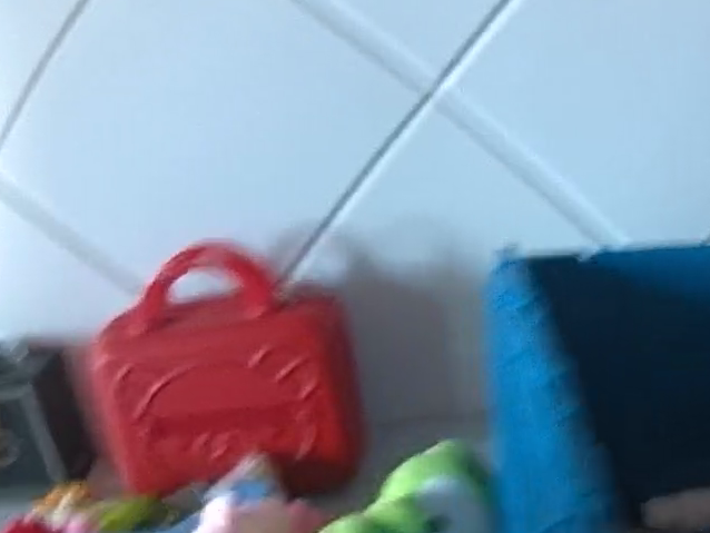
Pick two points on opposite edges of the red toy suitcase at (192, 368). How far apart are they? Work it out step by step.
Physical size ≈ 30.1 cm
Edges: (89, 369), (354, 367)
Apparent size = sqrt((354 - 89)^2 + (369 - 367)^2) = 265 px
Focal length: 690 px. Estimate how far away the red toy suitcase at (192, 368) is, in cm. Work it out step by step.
Depth = focal length * physical size / apparent size = 690 * 30.1 / 265 = 78.4 cm
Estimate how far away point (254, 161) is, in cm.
81.1
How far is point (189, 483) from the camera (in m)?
0.772
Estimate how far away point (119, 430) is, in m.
0.745
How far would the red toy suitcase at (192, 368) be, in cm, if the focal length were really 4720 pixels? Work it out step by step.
Depth = focal length * physical size / apparent size = 4720 * 30.1 / 265 = 536.1 cm
